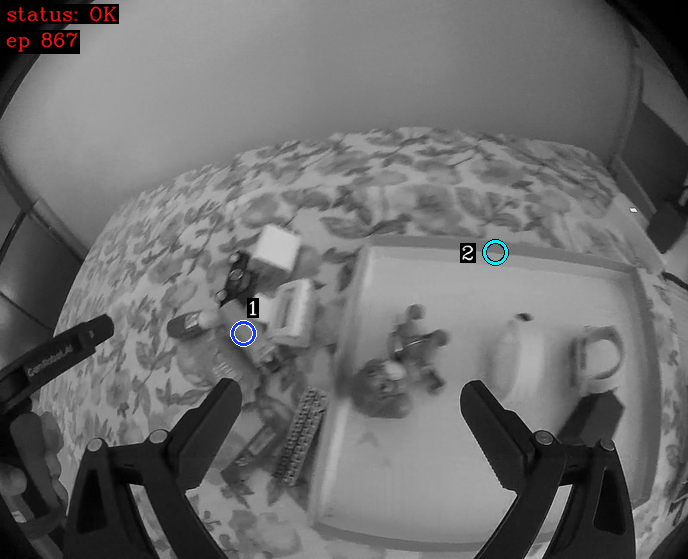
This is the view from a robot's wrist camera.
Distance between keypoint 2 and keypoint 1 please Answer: around 0.214 m
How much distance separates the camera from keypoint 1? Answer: around 0.191 m
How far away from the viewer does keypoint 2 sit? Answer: around 0.196 m
